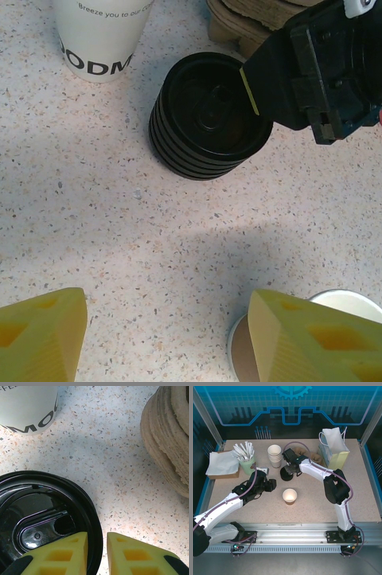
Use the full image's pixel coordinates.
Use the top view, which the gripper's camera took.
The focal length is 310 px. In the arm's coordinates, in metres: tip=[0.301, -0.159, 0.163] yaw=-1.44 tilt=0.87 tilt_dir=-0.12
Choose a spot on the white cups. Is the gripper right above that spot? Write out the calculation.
White cups: pixel (99, 40)
Where the gripper would land: (108, 306)
Offset right in the image ≈ -0.028 m
Offset up in the image ≈ 0.186 m
Image right, in the arm's axes = (cos(yaw), sin(yaw)) = (cos(-1.44), sin(-1.44)) = (0.130, -0.991)
Image up, in the arm's axes = (-sin(yaw), cos(yaw)) = (0.991, 0.130)
Move = offset right * image right + offset up * image up = -0.028 * (0.130, -0.991) + 0.186 * (0.991, 0.130) = (0.181, 0.052) m
Goal = tip + move = (0.301, -0.159) + (0.181, 0.052) = (0.482, -0.107) m
Length of the move = sqrt(0.181^2 + 0.052^2) = 0.188 m
Lined up (within 0.02 m)? 0.188 >= 0.02, so no
